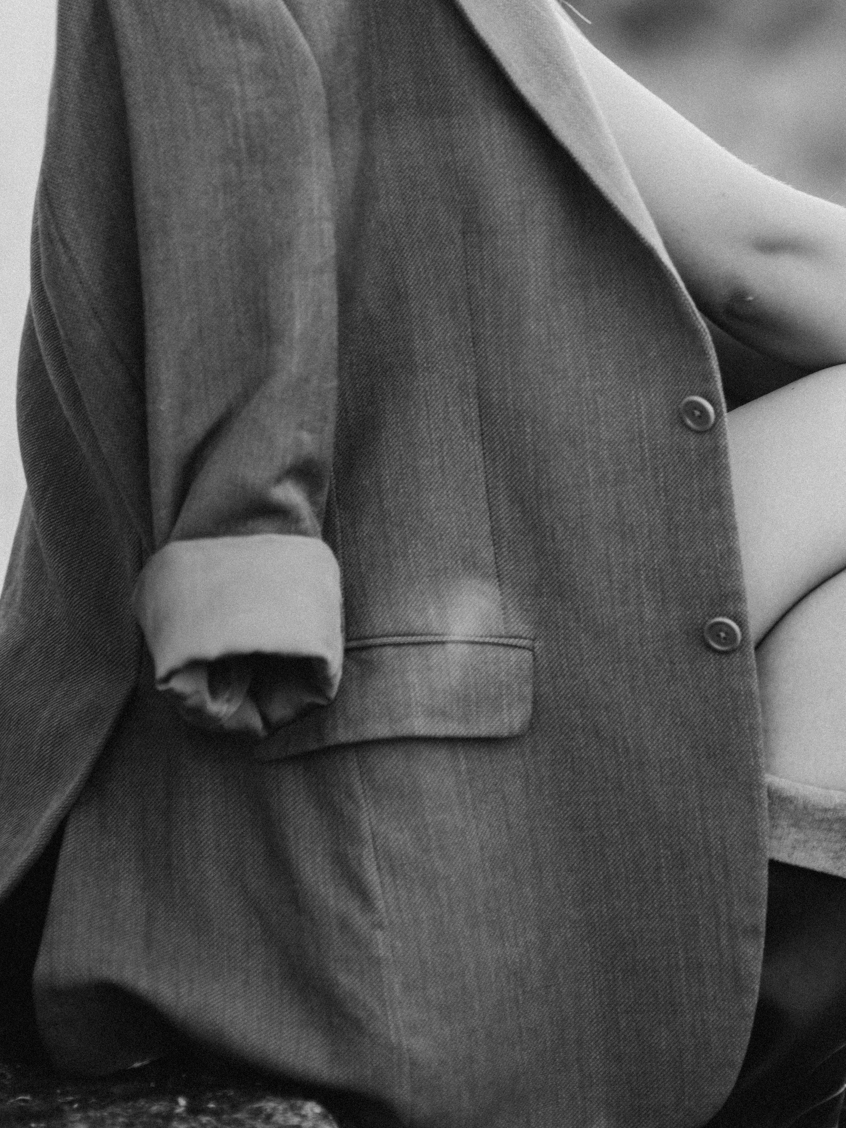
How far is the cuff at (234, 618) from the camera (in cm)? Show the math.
Opposite edges: (134, 609), (341, 609)
Actual size ≈ 10.0 cm
Size in the image = 341 − 134 = 207 px
Focal length ≈ 4480 px
Depth = focal length × actual size / size in the image = 4480 × 10.0 / 207 = 216.4 cm
